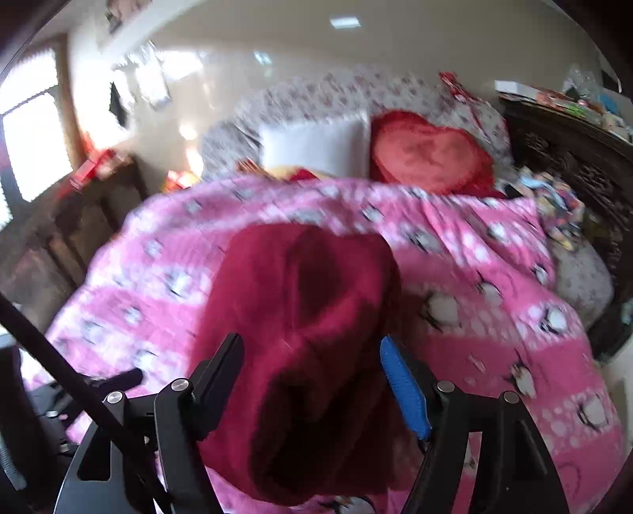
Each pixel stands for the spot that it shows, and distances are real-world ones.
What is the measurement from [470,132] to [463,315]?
0.79 m

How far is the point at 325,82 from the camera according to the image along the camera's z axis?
705mm

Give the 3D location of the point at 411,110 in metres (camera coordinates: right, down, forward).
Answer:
(0.352, -0.574, 0.667)

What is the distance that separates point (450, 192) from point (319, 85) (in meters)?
0.62

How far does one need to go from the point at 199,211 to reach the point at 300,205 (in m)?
0.23

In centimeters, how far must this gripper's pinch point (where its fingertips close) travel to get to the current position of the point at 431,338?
14.6

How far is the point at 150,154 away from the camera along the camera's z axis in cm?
136.2

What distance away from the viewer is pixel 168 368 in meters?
0.25

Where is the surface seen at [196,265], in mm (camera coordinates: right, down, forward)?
(-179, -10, 348)

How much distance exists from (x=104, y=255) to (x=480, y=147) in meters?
1.17

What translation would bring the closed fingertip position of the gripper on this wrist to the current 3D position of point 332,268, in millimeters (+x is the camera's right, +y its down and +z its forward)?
(17, -40, 77)

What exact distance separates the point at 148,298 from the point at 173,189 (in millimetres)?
1238

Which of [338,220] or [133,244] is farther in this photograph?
[133,244]

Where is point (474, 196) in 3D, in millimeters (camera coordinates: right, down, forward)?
(444, -208, 533)

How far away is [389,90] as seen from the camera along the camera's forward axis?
65.6 centimetres

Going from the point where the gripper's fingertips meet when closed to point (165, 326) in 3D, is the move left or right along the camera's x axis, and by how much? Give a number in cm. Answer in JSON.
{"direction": "left", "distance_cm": 21.4}

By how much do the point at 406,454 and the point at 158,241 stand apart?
1.604 ft

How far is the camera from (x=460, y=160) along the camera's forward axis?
1.857 feet

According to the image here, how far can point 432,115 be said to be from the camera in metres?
0.66

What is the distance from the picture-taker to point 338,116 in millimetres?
735

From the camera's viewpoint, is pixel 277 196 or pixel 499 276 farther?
pixel 277 196

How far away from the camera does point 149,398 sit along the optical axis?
0.06 m

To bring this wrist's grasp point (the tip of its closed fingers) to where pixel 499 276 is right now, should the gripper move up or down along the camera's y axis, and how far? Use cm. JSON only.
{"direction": "up", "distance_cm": 3.0}

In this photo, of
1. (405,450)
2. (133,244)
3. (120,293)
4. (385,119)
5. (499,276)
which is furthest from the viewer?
(385,119)

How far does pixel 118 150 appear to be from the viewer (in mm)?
1372

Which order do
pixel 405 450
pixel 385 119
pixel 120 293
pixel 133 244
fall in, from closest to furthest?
pixel 405 450 < pixel 120 293 < pixel 133 244 < pixel 385 119

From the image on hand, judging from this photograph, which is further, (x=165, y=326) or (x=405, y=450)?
(x=165, y=326)
